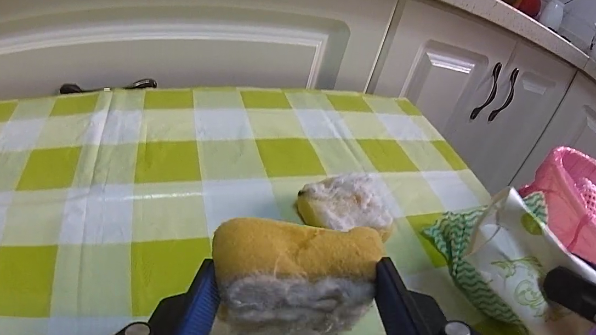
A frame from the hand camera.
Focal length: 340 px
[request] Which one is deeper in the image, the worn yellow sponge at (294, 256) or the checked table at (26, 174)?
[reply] the checked table
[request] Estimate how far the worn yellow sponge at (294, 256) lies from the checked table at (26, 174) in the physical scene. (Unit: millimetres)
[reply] 269 mm
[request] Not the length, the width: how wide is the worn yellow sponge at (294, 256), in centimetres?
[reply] 5.5 cm
